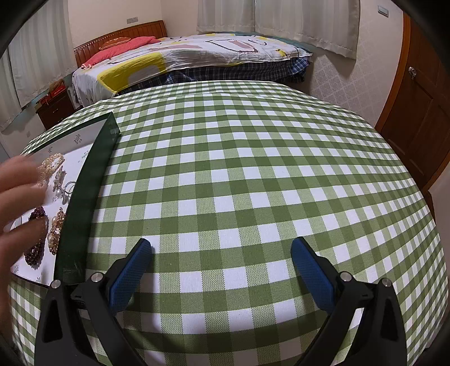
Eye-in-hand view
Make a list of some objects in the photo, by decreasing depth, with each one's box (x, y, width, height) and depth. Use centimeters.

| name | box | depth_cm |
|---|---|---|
| bed | [72, 21, 239, 85] | 51.1 |
| green checkered tablecloth | [10, 81, 437, 285] | 14.9 |

